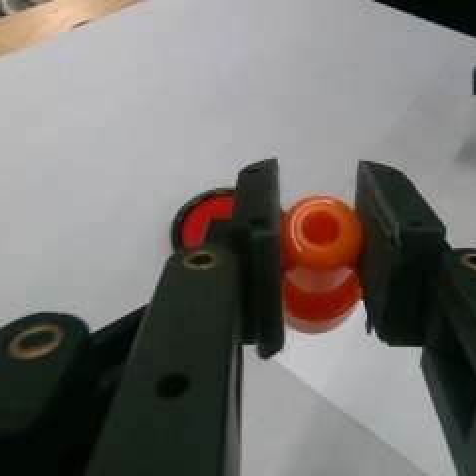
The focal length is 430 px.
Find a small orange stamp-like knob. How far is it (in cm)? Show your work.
Position in the image: (320, 223)
Edges: (322, 197), (322, 332)
Apparent size = 332 - 197 = 135 px
Real size: about 3.5 cm
Distance from the camera = focal length * real size / apparent size = 430 * 3.5 / 135 = 11.1 cm
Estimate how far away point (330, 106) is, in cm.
35.6
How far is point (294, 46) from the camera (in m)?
0.414
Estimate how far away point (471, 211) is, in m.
0.295
